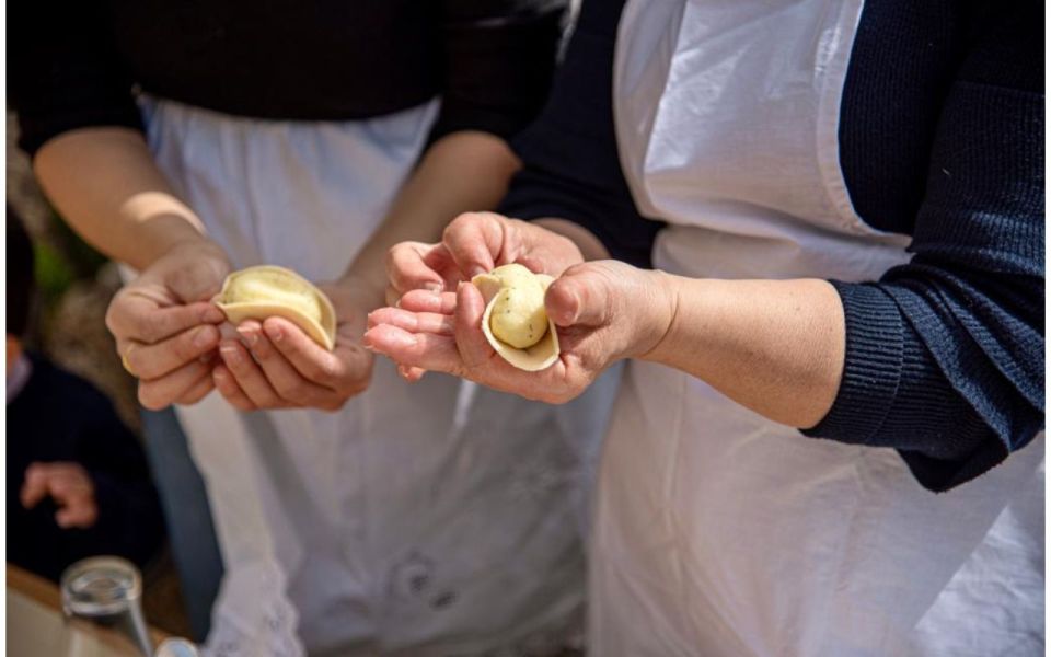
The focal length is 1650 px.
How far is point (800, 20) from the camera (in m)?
1.00
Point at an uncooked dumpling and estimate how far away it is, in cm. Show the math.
Pixel: (279, 301)
Edges: (223, 283), (335, 320)
Size in pixels = √((335 − 223)² + (320 − 283)²) = 118 px
Physical size ≈ 7.9 cm
Depth = focal length × physical size / size in pixels = 1650 × 7.9 / 118 = 110.5 cm
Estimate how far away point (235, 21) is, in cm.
120.5
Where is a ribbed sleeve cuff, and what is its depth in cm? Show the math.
Pixel: (866, 366)
Edges: (853, 442), (877, 287)
Size in pixels = √((877 − 853)² + (442 − 287)²) = 157 px
Physical size ≈ 8.9 cm
Depth = focal length × physical size / size in pixels = 1650 × 8.9 / 157 = 93.5 cm
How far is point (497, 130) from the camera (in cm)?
124.6
